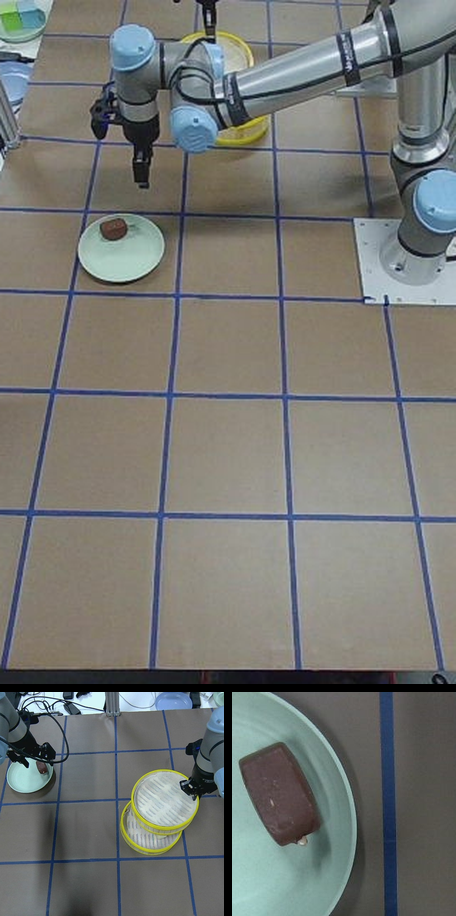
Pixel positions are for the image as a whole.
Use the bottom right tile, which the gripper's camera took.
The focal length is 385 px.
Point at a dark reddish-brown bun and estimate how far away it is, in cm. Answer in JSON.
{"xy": [280, 794], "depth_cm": 23.9}
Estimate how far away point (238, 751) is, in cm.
27.5
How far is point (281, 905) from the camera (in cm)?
28.6
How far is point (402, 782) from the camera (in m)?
0.288
